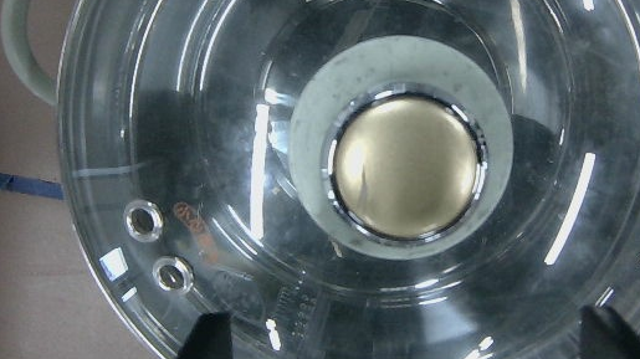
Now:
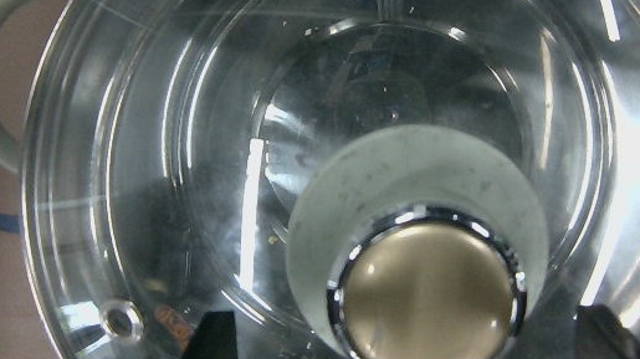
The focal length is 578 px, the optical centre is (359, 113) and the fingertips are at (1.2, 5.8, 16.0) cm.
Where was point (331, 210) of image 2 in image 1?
[326, 109]
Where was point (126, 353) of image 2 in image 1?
[146, 252]
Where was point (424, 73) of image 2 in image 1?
[413, 32]
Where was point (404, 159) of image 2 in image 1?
[388, 64]
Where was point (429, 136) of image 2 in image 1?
[409, 44]
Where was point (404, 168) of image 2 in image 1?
[388, 71]
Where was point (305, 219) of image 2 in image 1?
[304, 117]
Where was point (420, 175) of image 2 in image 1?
[401, 76]
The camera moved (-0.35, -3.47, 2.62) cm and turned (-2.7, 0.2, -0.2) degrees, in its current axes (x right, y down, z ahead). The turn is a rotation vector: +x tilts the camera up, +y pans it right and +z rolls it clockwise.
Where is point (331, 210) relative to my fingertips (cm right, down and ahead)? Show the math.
In image 1: (326, 109)
Lens distortion: small
Without the rotation = (326, 109) rotated by (2.7, -0.2, 0.2) degrees = (324, 82)
Shift in y = 82 - 210 = -128 px
Pixels from centre = 82 - 113 = -31 px
Depth = (focal length * move down - pixels from centre * move ahead) / shift = (578 * (-3.47) - (-31) * 2.62) / (-128) = (-2005.66 - (-81.22)) / (-128) = -1924.44 / (-128) = 15.0 cm
Right of the camera = (x - centre x) * depth / focal length = (331 - 359) * 15.0 / 578 = -0.7 cm
Down from the camera = (y - centre y) * depth / focal length = (210 - 113) * 15.0 / 578 = 2.5 cm
Offset = (right, down, depth) - fingertips = (-0.7, 2.5, 15.0) - (1.2, 5.8, 16.0) = (-1.9, -3.3, -1.0) cm
Between the fingers? no
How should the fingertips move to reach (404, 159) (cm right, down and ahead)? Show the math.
In image 1: (388, 64)
Lens distortion: small
Without the rotation = (388, 64) rotated by (2.7, -0.2, 0.2) degrees = (386, 37)
Shift in y = 37 - 159 = -122 px
Pixels from centre = 37 - 113 = -76 px
Depth = (focal length * move down - pixels from centre * move ahead) / shift = (578 * (-3.47) - (-76) * 2.62) / (-122) = (-2005.66 - (-199.12)) / (-122) = -1806.54 / (-122) = 14.8 cm
Right of the camera = (x - centre x) * depth / focal length = (404 - 359) * 14.8 / 578 = 1.2 cm
Down from the camera = (y - centre y) * depth / focal length = (159 - 113) * 14.8 / 578 = 1.2 cm
Offset = (right, down, depth) - fingertips = (1.2, 1.2, 14.8) - (1.2, 5.8, 16.0) = (0.0, -4.6, -1.2) cm
Between the fingers? no
